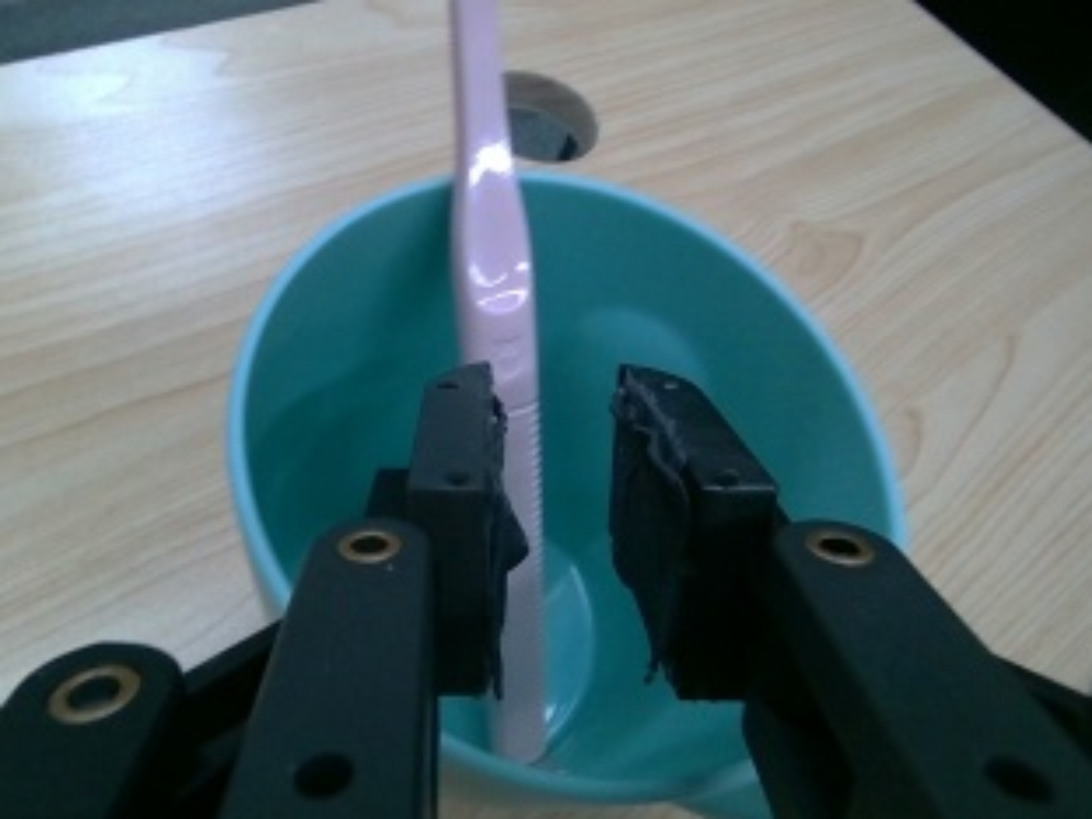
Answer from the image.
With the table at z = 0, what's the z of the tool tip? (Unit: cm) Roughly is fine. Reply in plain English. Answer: I'd estimate 9 centimetres.
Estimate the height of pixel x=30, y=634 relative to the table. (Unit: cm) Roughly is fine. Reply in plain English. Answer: It's 0 centimetres up.
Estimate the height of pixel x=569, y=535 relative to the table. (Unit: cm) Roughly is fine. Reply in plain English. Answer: It's 2 centimetres up.
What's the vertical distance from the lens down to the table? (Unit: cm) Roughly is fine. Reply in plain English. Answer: The camera is at 18 centimetres.
